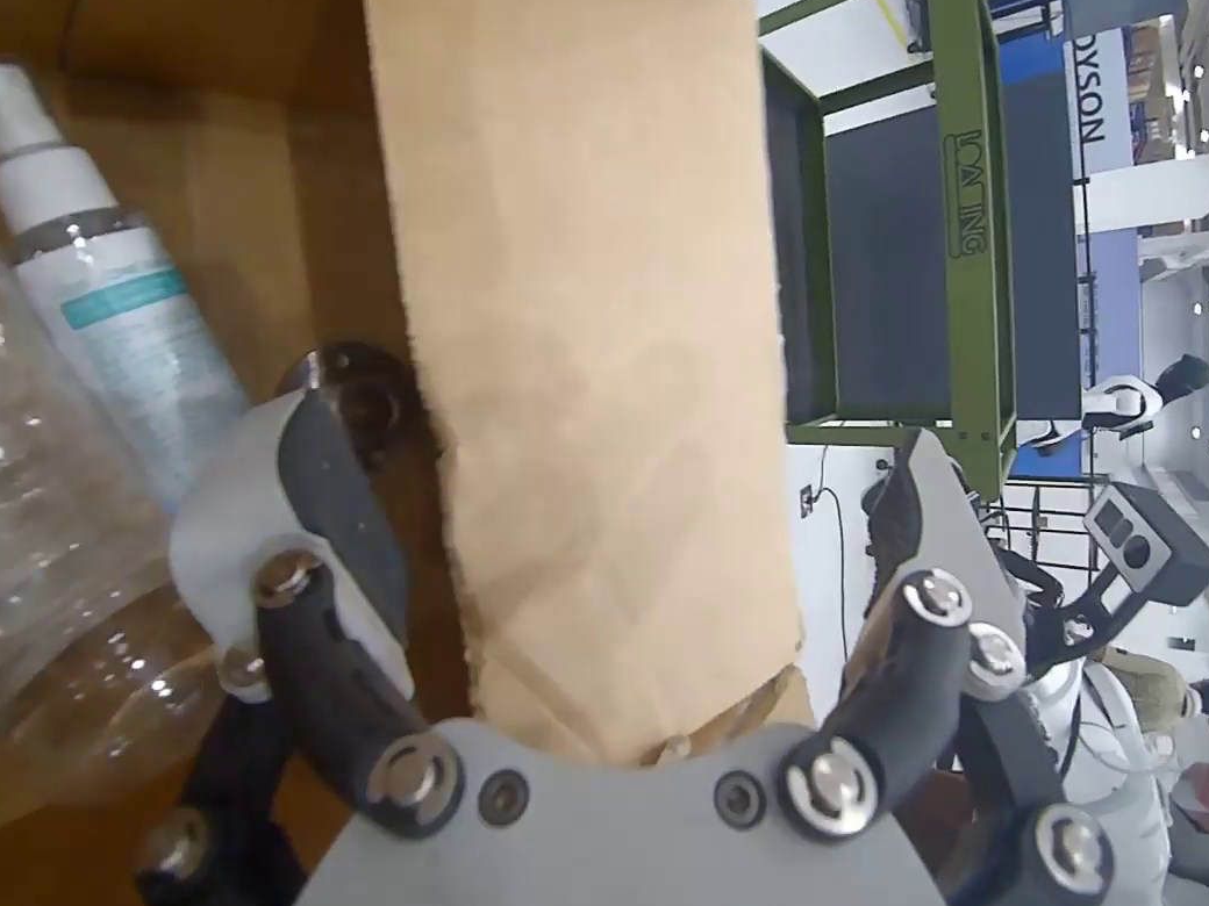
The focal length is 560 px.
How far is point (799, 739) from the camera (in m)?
0.06
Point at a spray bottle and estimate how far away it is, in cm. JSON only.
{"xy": [101, 278], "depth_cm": 13.9}
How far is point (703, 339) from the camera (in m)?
0.18
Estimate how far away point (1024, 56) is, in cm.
387.9
